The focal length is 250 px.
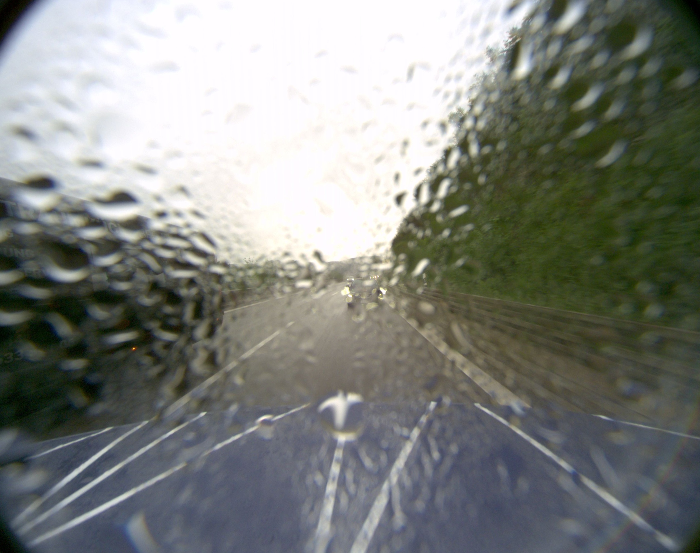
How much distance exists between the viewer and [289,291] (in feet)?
87.8

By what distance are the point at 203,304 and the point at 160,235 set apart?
1.54 meters

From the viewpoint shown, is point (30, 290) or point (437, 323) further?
point (437, 323)

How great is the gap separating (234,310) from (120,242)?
1044cm

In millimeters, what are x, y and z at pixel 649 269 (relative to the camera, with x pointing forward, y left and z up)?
(3840, -4659, 155)

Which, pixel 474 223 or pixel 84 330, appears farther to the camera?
pixel 474 223

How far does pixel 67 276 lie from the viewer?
271 cm

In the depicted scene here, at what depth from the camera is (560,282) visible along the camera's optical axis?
249 inches

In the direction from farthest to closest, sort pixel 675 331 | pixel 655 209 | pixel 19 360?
pixel 655 209, pixel 675 331, pixel 19 360

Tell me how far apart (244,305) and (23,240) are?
13.0 meters

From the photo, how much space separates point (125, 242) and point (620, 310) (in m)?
8.11

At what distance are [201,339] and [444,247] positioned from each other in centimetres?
1450

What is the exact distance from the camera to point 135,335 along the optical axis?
3.39 m

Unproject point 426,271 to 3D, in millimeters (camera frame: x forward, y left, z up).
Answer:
(17023, -5182, 546)

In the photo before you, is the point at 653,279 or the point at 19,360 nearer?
the point at 19,360

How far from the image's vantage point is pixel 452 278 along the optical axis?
1017 centimetres

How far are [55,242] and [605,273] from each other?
885 cm

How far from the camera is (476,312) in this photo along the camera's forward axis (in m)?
6.37

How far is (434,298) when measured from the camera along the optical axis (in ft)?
32.8

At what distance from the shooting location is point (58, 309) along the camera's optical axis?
2584 mm

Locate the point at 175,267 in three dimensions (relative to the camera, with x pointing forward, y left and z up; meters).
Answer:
(4.39, 3.14, 0.21)

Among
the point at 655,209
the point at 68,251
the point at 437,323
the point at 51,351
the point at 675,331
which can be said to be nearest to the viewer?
the point at 51,351

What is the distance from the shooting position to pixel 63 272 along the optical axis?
2684mm
